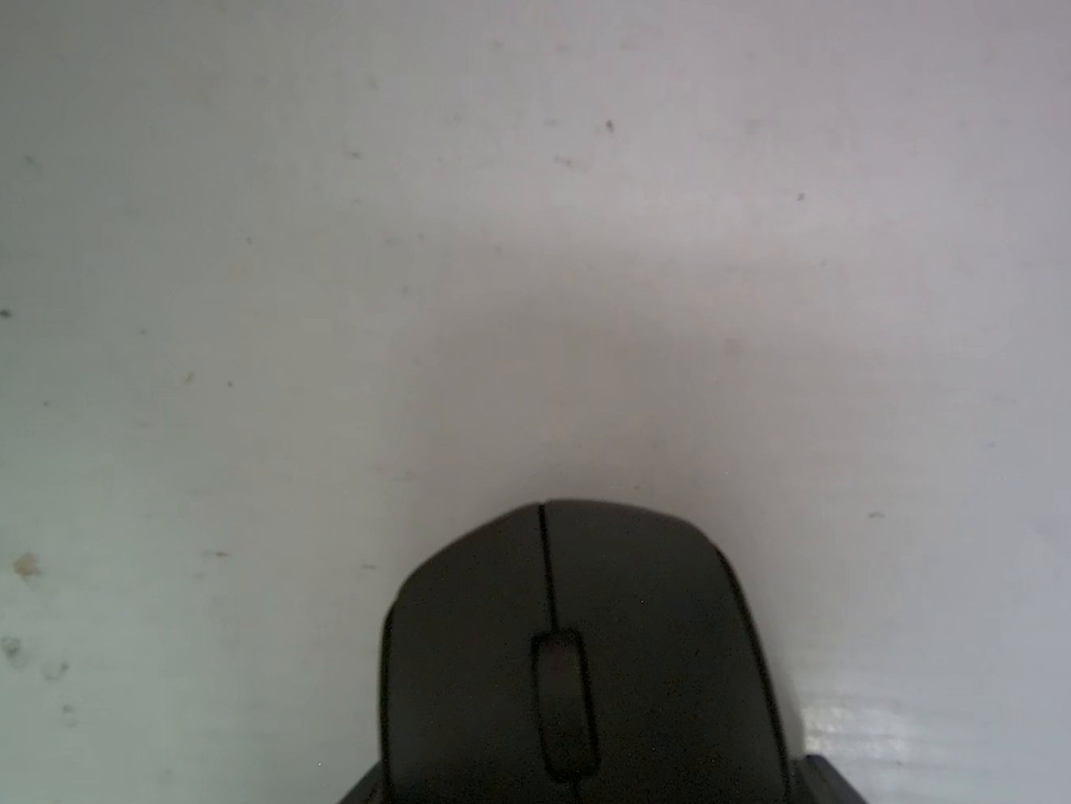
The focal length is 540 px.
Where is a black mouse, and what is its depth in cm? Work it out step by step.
Pixel: (589, 779)
Opposite edges: (383, 749), (779, 728)
Apparent size = √((779 − 383)² + (749 − 728)²) = 397 px
True size ≈ 5.5 cm
Depth = focal length × true size ÷ apparent size = 540 × 5.5 ÷ 397 = 7.5 cm
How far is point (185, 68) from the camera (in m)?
0.080
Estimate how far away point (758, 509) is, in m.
0.090
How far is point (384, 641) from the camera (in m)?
0.078
